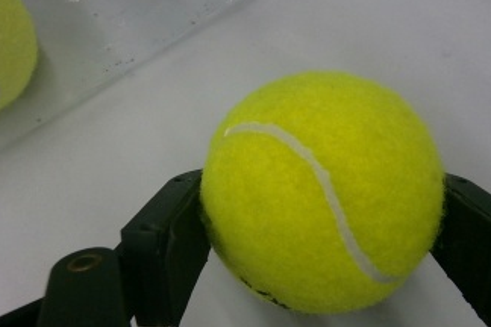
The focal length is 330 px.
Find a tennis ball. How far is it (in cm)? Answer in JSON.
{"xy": [322, 188], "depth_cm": 6.6}
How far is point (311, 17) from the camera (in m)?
0.15
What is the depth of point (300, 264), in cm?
6.9
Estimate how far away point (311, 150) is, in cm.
6.6
